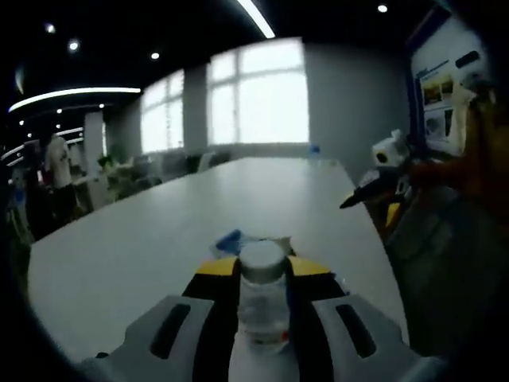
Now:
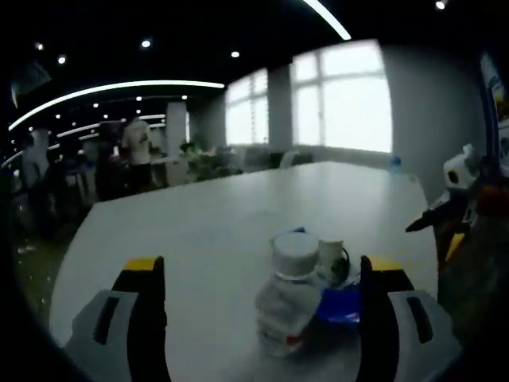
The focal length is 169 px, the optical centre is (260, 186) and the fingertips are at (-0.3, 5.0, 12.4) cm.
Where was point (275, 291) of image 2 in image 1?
[256, 301]
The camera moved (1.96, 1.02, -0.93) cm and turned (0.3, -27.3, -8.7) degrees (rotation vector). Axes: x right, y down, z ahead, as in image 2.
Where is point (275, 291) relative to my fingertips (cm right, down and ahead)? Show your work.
In image 1: (256, 301)
Lens distortion: too large to triangulate
Depth by eye ≈ 10.6 cm
Right of the camera ≈ 1.0 cm
Down from the camera ≈ 7.7 cm
Offset = (right, down, depth) - fingertips = (1.0, 7.7, 10.6) - (-0.3, 5.0, 12.4) = (1.3, 2.7, -1.8) cm
Between the fingers? no
